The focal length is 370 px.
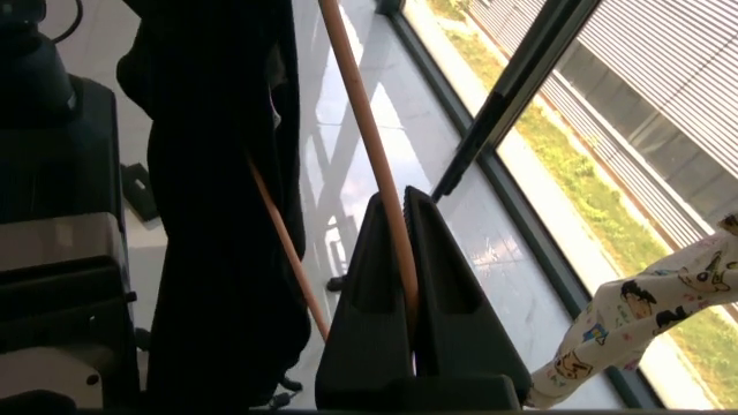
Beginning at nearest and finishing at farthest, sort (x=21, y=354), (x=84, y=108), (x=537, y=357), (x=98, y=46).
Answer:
(x=21, y=354) < (x=84, y=108) < (x=537, y=357) < (x=98, y=46)

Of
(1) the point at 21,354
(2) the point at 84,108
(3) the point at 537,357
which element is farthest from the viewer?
(3) the point at 537,357

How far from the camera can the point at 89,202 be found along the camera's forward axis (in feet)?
1.133

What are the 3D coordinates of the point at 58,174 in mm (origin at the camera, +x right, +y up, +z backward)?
(-291, 31, -352)

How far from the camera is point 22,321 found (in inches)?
11.27

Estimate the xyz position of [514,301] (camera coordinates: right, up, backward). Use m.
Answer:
(0.411, -0.261, -1.033)

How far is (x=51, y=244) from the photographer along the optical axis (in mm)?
305

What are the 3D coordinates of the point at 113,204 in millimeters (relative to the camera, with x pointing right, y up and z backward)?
(-242, 2, -357)

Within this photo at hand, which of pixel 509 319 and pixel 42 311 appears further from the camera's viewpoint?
pixel 509 319

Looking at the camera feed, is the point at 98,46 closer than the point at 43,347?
No

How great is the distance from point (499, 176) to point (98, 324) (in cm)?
127.5

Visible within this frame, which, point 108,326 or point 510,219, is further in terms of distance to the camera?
point 510,219

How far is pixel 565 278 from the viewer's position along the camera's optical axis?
1.085 metres

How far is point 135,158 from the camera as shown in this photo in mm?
1155

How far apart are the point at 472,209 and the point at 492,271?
0.772 ft

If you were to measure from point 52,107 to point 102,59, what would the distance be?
4.233ft

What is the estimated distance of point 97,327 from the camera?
30.0 centimetres

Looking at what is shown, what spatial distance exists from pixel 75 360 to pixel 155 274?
0.760 meters

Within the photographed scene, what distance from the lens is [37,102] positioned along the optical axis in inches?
14.33

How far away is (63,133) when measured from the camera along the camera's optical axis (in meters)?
0.381

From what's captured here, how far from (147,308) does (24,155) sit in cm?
67.4

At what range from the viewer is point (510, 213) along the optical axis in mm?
1272

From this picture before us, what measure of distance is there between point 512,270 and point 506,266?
0.019 meters
